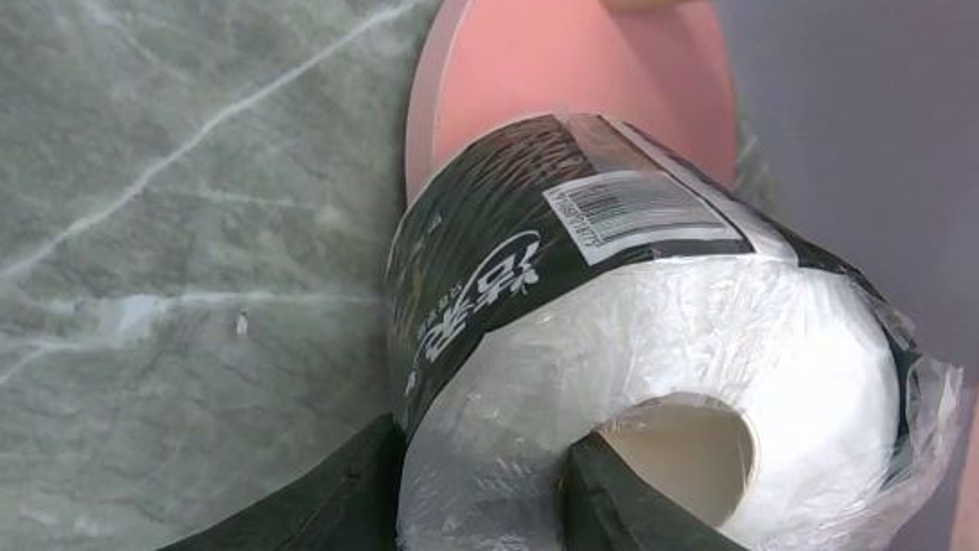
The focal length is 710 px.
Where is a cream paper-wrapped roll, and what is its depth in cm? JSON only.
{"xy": [582, 288], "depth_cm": 11.3}
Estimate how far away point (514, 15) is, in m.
0.227
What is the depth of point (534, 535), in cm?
13.1
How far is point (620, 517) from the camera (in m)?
0.090
